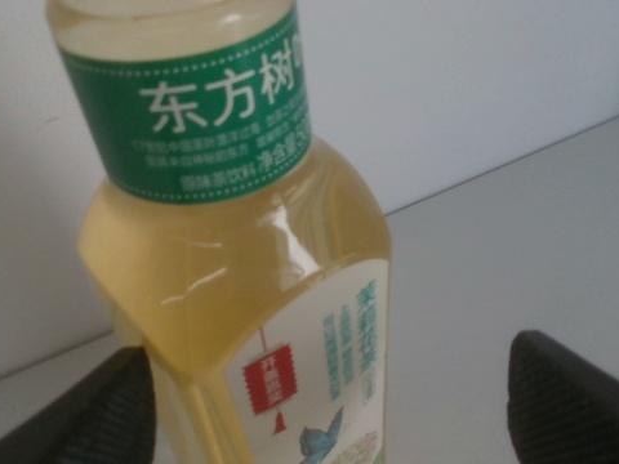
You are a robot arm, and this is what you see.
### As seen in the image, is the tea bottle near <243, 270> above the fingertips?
yes

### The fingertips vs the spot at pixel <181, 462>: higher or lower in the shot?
higher

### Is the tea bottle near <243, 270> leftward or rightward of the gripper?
left

